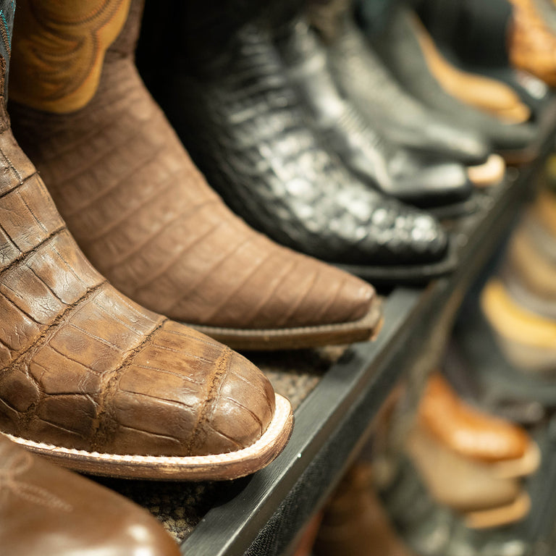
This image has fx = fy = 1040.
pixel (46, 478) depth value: 16.6 in
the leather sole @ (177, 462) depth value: 18.1 in
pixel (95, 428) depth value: 18.2 in
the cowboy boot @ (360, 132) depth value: 29.4 in
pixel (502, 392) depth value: 44.1 in
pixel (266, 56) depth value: 25.7 in
